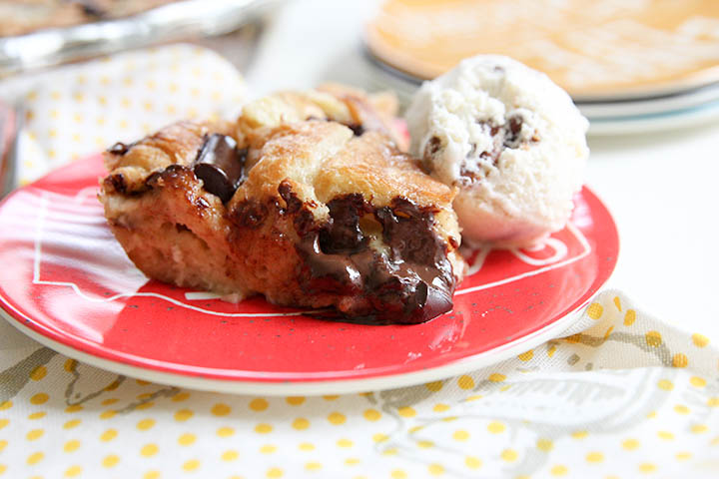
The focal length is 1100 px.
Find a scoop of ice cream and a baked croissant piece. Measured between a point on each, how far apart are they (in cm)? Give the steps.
Scoop of ice cream: at (501, 147), depth ≈ 32.3 cm
Baked croissant piece: at (291, 209), depth ≈ 29.6 cm
Gap in the image plane ≈ 6.3 cm
Depth gap = 32.3 - 29.6 = 2.7 cm
Straight-line distance = √(gap in the image plane² + depth gap²) = √(6.3² + 2.7²) = 6.9 cm
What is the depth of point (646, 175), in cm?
42.3
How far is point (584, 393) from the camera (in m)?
0.271
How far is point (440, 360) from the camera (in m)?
0.266
